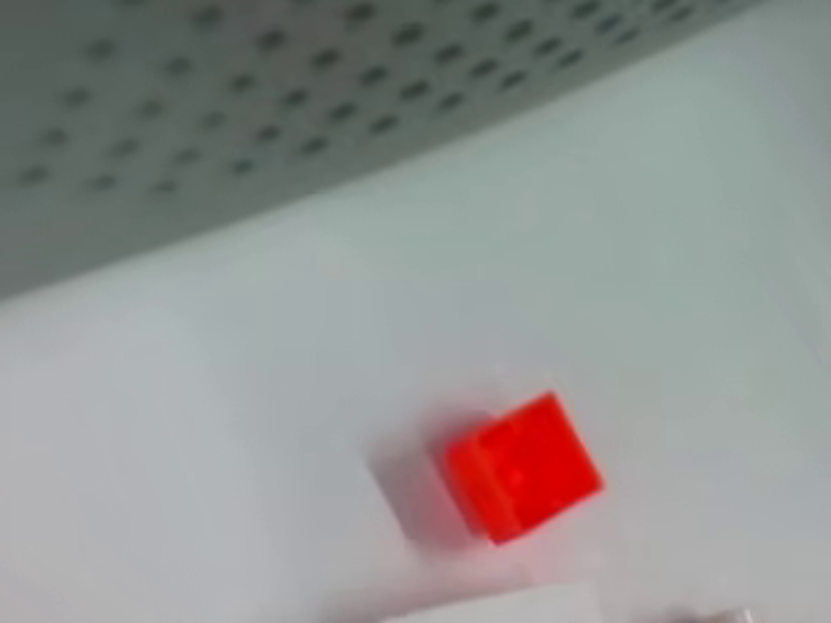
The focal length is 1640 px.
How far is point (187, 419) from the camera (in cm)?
22.4
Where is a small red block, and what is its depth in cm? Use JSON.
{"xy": [524, 467], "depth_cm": 23.0}
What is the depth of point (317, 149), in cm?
21.3
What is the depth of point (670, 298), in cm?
26.1
